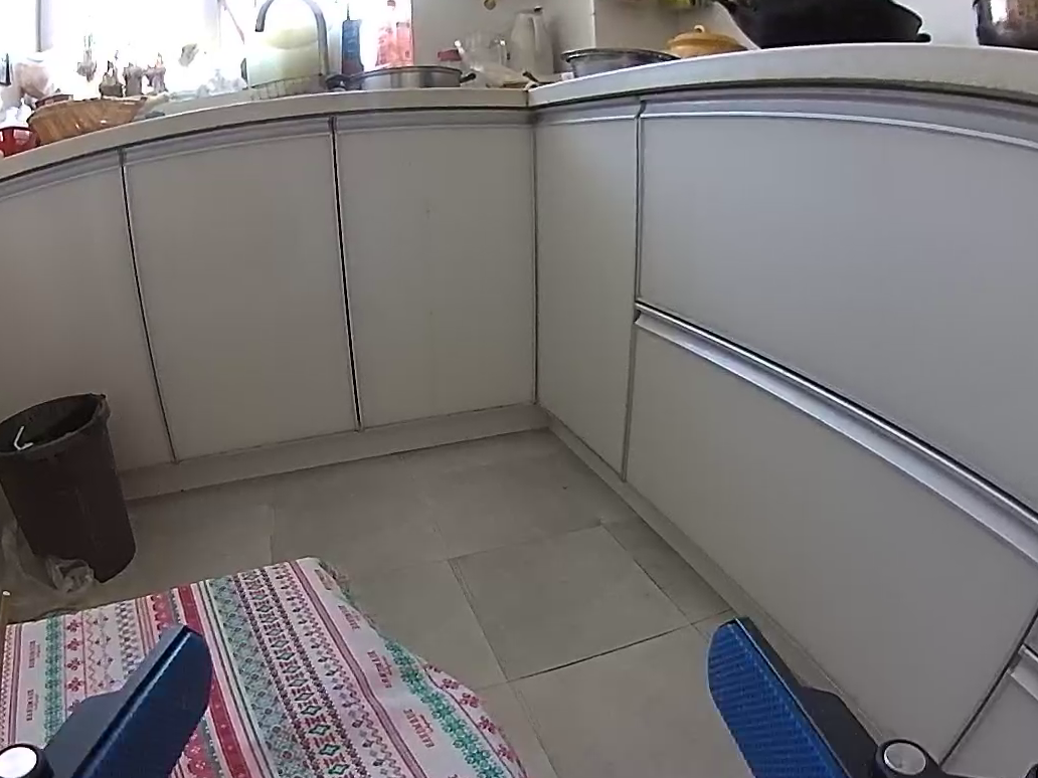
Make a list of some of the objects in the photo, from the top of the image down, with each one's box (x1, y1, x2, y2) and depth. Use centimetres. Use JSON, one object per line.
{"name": "stainless steel pot", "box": [561, 48, 674, 76], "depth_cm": 99.0}
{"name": "stainless steel pot", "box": [335, 65, 469, 90], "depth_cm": 115.1}
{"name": "wicker basket", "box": [28, 98, 145, 145], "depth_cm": 90.2}

